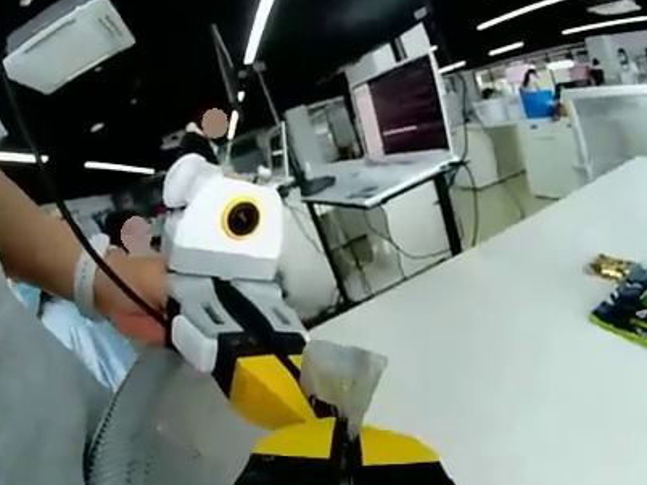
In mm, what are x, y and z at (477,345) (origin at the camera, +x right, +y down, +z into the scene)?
(163, 109, 325)

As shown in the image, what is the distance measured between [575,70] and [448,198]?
5.645 metres

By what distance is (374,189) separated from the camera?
0.663 meters

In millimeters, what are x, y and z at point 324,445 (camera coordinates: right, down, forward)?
(-1, 59, 88)

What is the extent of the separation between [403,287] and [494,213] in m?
2.488

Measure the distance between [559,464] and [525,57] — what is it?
6262 mm

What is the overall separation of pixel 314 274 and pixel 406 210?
2.069ft

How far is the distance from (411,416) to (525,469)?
119 millimetres

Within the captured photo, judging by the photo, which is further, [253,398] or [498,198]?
[498,198]

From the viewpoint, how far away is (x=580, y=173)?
1.030 metres

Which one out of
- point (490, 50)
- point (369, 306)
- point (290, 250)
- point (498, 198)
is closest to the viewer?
point (369, 306)

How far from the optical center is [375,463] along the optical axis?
79 mm

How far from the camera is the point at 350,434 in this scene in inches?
3.98

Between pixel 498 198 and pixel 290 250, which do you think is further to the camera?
pixel 498 198

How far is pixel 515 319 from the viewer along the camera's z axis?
1.100ft

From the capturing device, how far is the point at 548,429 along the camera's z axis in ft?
0.631

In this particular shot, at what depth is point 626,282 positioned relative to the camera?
287 millimetres

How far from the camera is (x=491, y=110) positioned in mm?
2810

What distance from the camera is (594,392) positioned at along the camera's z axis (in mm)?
197

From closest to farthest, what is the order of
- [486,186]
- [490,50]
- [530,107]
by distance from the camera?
[530,107]
[486,186]
[490,50]

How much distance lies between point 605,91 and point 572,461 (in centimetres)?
110.8

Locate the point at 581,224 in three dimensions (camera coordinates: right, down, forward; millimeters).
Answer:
(450, -40, 473)
